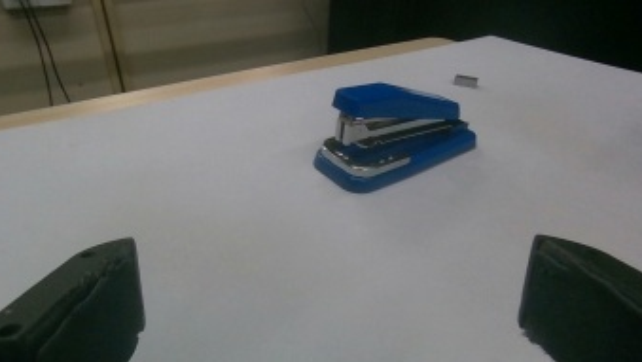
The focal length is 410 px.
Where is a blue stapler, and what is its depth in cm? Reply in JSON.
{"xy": [402, 131], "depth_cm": 29.8}
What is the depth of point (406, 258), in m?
0.23
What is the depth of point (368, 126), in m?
0.28
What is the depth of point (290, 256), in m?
0.23
